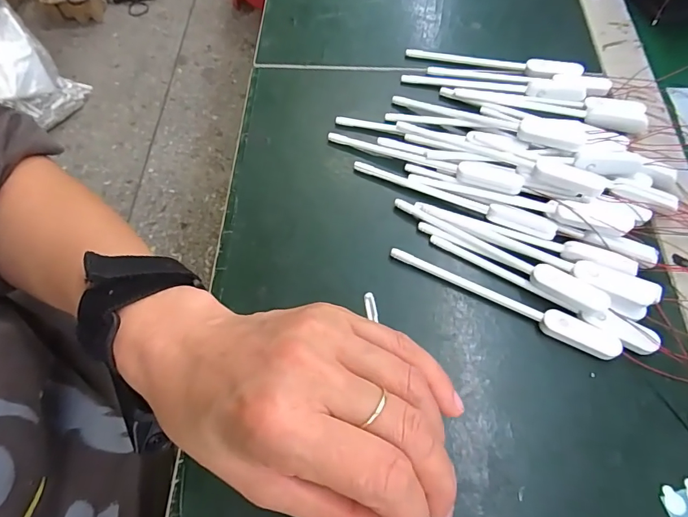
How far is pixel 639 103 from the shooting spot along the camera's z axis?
1.099 ft

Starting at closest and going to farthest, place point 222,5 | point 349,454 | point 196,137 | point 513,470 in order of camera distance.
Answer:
point 349,454 < point 513,470 < point 196,137 < point 222,5

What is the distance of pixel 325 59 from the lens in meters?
0.370

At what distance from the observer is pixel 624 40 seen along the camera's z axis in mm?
382

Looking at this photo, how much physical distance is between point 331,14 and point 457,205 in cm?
22.6

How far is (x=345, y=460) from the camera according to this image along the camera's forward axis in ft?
0.449

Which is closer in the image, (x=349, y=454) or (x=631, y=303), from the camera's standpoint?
(x=349, y=454)

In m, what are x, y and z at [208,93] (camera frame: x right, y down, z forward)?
(-0.422, -0.514, 1.338)

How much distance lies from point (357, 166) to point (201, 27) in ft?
4.627

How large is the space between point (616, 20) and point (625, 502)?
0.397 metres

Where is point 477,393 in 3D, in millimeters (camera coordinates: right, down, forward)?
(78, 79, 252)

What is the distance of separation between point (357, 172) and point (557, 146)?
0.142 m

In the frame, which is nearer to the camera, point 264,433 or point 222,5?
point 264,433

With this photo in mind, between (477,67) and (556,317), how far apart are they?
0.222 m

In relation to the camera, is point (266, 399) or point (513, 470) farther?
point (513, 470)

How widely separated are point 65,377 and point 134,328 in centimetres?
17.9

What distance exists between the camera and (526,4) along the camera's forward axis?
1.301ft

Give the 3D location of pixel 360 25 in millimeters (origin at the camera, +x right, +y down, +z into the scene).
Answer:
(15, -212, 391)

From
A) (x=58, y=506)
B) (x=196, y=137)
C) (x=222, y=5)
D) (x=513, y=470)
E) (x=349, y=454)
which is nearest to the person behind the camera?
(x=349, y=454)

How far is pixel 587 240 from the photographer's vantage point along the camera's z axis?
11.13 inches

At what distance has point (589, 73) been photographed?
13.93 inches

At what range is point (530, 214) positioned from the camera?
0.963 ft

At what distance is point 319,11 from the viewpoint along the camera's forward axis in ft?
1.303
